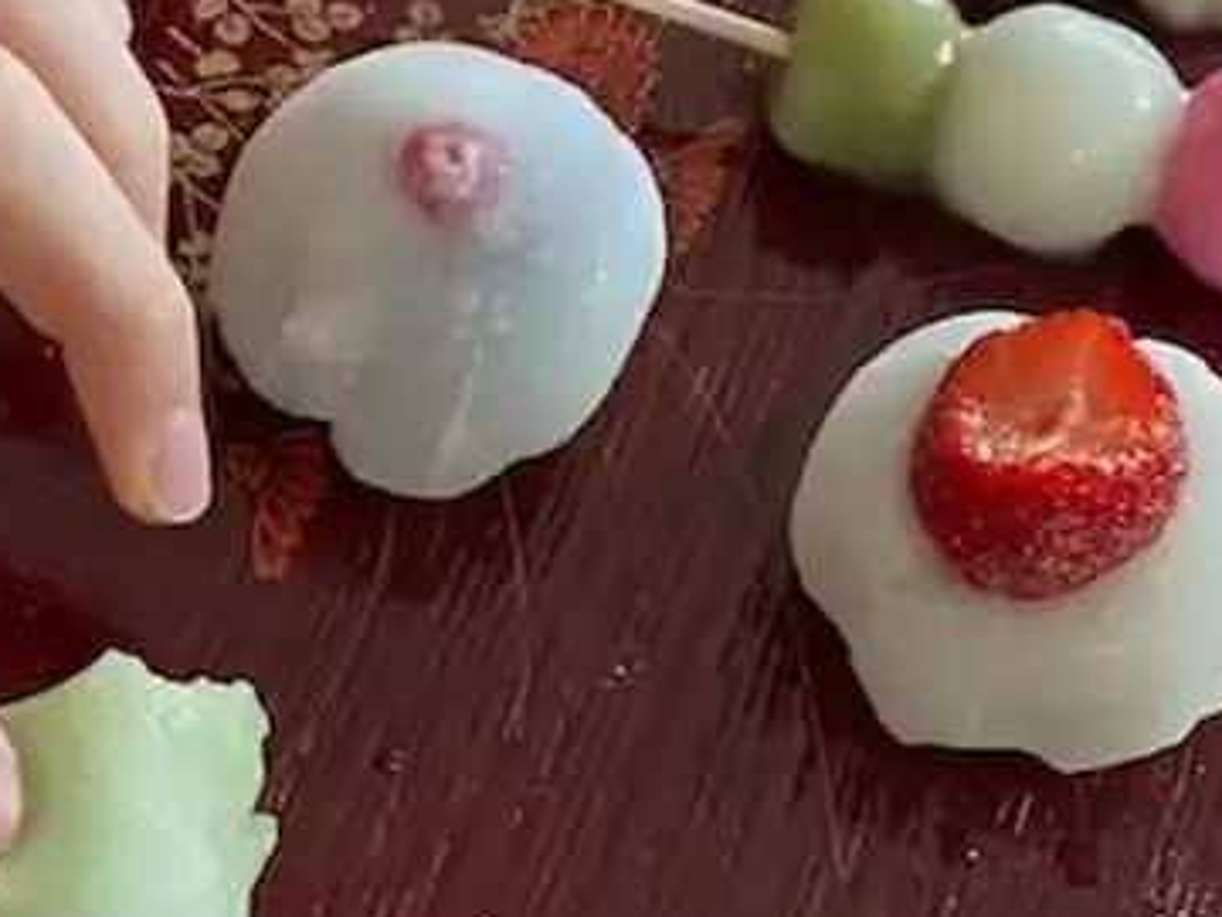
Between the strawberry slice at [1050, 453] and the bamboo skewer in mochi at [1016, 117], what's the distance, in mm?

63

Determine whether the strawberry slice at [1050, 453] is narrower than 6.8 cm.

Yes.

